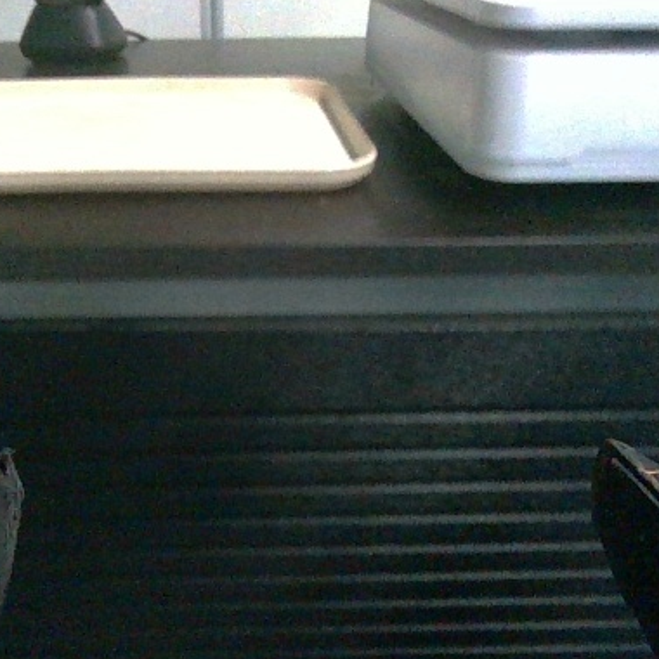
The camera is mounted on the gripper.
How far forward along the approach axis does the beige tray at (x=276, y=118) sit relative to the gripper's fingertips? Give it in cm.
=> 40.1 cm.
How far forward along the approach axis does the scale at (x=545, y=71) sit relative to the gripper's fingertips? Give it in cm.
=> 21.9 cm.
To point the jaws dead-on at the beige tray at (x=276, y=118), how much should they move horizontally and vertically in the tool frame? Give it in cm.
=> Right by 1.7 cm, down by 4.7 cm.
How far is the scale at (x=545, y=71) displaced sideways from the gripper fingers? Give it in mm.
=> Right by 115 mm.
